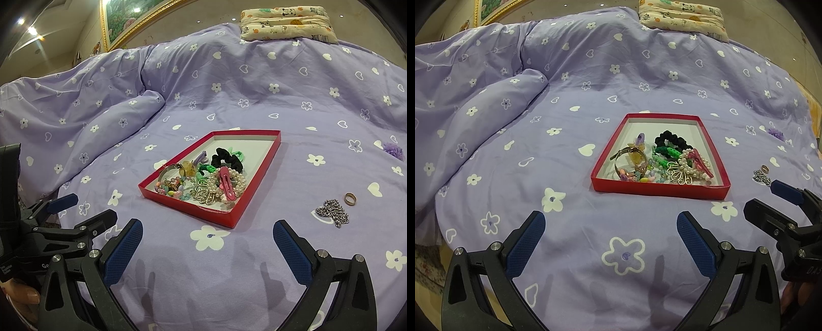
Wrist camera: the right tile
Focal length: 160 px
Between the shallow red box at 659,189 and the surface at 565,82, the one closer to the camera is the shallow red box at 659,189.
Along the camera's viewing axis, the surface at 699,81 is 20 inches out.
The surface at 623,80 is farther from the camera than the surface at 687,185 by 14 inches.
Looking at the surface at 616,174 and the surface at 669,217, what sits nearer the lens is the surface at 669,217.
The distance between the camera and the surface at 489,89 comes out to 17 inches.
